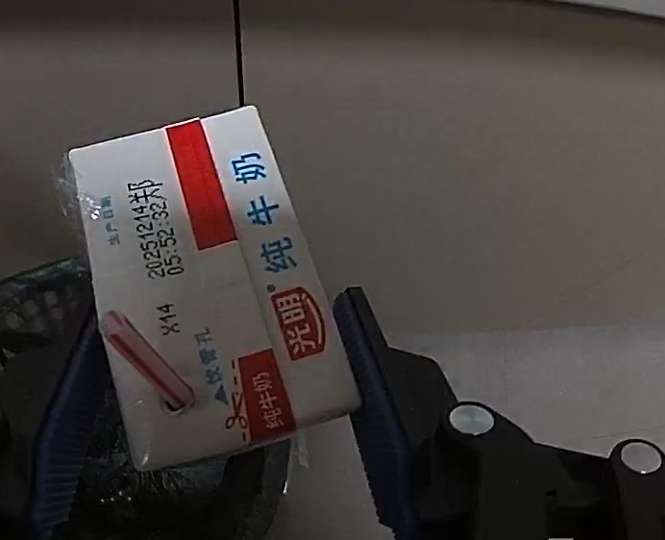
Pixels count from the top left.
Is the milk carton near [214, 283] more than 0.2 m from where the picture was taken? It may not be in the frame, in which case answer null.
no
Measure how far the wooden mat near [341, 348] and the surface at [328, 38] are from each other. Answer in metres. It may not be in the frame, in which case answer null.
null
